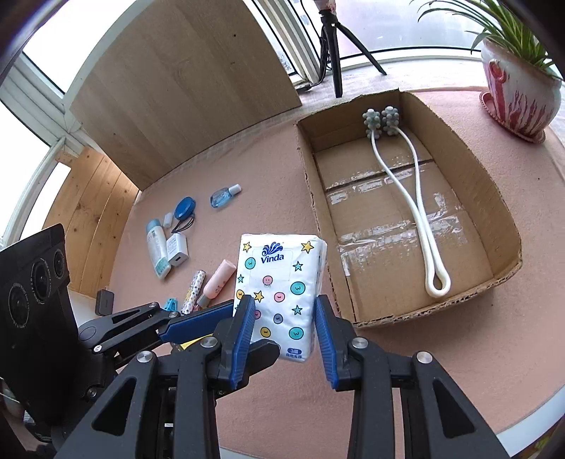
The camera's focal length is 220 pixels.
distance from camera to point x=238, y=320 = 0.093 m
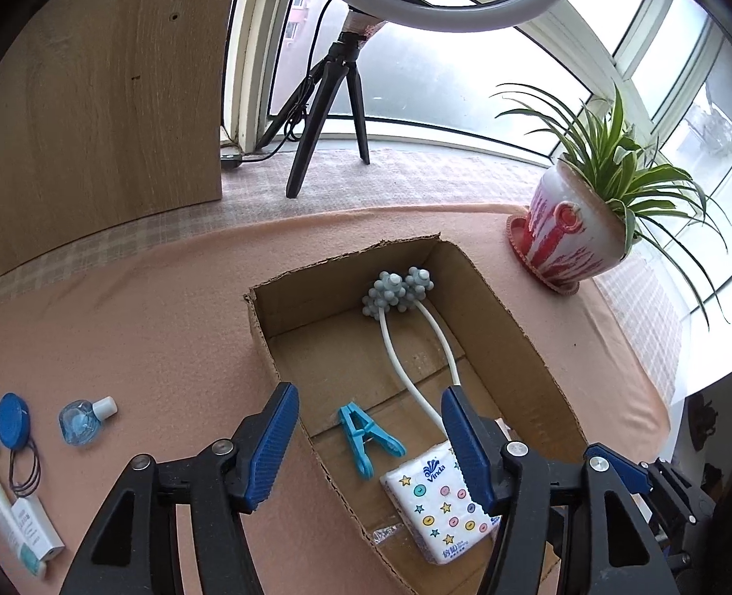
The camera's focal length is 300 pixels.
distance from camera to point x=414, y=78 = 0.404 m
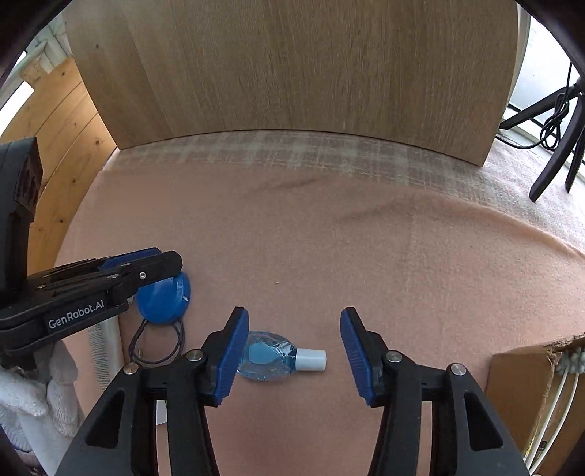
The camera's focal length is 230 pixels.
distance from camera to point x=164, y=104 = 0.201 m
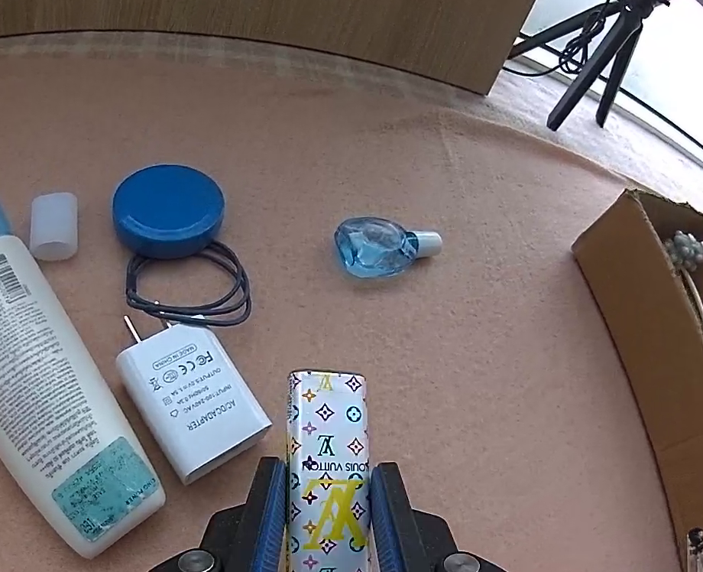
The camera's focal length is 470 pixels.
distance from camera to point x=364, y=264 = 0.210 m
